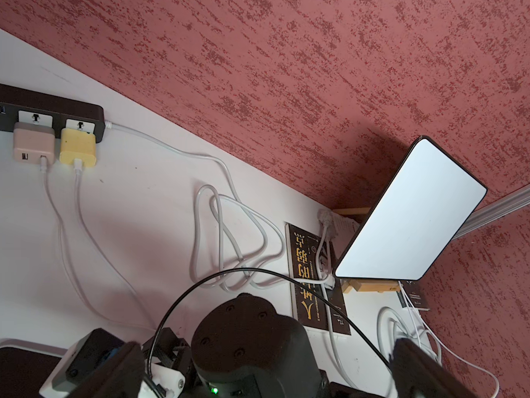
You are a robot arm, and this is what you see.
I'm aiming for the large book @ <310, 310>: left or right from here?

Right.

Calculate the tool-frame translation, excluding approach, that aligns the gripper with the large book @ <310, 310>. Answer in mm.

82 mm right; 304 mm down.

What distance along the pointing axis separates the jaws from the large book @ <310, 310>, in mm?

Around 296 mm.

